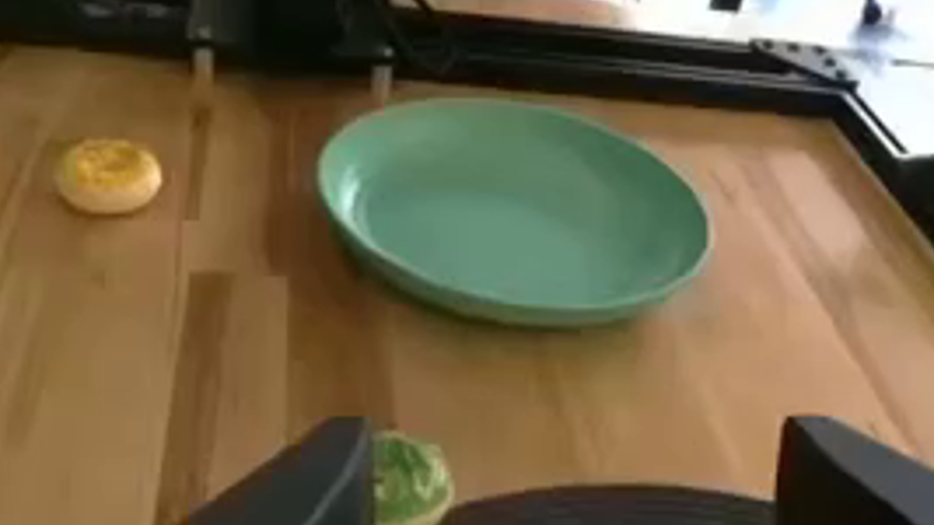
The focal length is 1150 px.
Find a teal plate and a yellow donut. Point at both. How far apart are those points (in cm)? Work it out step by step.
Teal plate: at (505, 208), depth ~ 60.6 cm
Yellow donut: at (106, 169), depth ~ 54.8 cm
Offset across the image ~ 19.2 cm
Depth offset = 60.6 - 54.8 = 5.8 cm
Distance = sqrt(offset across the image**2 + depth offset**2) = sqrt(19.2**2 + 5.8**2) = 20.1 cm
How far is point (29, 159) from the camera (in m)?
0.574
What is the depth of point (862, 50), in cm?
336.7
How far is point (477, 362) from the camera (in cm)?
49.9
